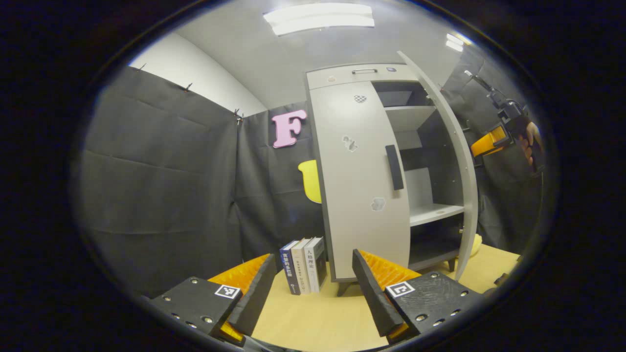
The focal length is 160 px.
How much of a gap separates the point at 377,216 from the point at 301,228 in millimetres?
710

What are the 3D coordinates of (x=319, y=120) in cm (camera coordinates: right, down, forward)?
(2.7, -23.8, 53.5)

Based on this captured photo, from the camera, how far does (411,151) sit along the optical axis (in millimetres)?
676

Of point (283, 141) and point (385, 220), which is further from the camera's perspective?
point (283, 141)

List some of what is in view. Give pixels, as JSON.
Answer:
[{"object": "wooden table", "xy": [318, 318]}]

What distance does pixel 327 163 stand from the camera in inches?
19.97

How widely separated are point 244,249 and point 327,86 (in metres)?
1.358

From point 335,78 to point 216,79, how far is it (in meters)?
1.916

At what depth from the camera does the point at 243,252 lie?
1.056 m

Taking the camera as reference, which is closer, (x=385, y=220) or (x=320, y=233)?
(x=385, y=220)

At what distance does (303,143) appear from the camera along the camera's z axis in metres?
1.147

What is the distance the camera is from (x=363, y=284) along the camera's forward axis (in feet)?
0.300

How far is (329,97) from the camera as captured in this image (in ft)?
1.757

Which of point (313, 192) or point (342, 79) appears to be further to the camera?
point (313, 192)

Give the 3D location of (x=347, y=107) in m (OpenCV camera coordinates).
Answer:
(0.129, -0.291, 0.508)

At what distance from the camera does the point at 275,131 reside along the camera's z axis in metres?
1.224

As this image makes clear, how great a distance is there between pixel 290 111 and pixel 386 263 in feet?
4.579

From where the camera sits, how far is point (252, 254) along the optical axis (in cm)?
105.8
